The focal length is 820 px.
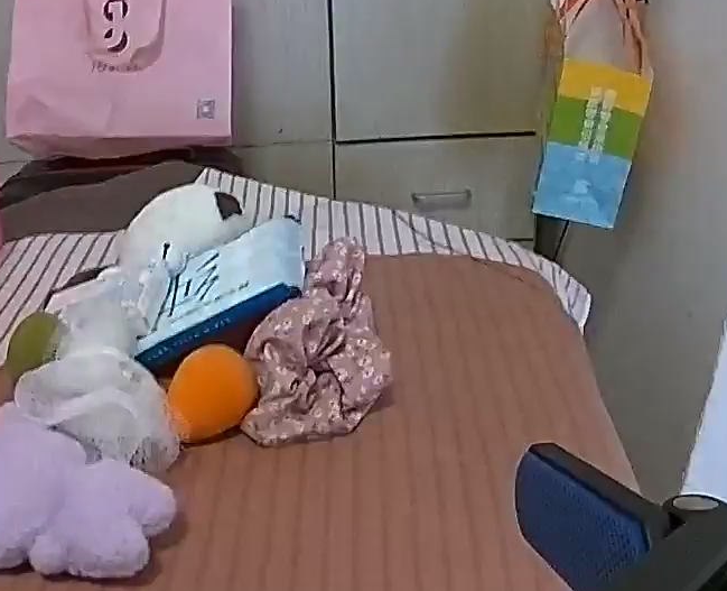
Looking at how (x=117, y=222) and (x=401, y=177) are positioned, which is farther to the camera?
(x=401, y=177)

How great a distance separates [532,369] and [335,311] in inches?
5.00

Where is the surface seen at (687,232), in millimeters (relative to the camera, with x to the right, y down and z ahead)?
(346, -63, 843)

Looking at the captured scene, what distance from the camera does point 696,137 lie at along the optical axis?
0.814 metres

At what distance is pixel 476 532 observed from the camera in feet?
1.151

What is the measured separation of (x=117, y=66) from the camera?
106.5cm

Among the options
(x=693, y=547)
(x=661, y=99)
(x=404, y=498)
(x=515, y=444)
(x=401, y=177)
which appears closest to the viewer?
(x=693, y=547)

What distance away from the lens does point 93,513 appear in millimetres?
309

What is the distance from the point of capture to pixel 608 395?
1.081 meters

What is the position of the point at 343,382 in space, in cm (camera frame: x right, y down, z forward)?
(-1.0, 4.3, 40.9)

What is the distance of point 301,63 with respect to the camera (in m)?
1.230

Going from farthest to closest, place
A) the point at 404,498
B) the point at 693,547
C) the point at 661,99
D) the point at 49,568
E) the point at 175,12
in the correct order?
the point at 175,12 > the point at 661,99 > the point at 404,498 > the point at 49,568 > the point at 693,547

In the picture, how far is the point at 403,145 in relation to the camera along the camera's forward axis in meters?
1.320

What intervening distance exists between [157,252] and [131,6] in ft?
2.421

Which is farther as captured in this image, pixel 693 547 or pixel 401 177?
pixel 401 177

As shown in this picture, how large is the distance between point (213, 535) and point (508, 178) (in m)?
1.118

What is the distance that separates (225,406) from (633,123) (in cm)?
64.3

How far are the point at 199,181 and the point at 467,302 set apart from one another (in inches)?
12.42

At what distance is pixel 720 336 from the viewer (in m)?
0.770

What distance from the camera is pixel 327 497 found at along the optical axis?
1.204 ft

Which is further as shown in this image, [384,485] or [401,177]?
[401,177]

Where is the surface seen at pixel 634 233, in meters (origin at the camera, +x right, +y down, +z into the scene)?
(0.339, -0.074, 1.003)

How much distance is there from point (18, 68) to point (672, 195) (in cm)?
85.8
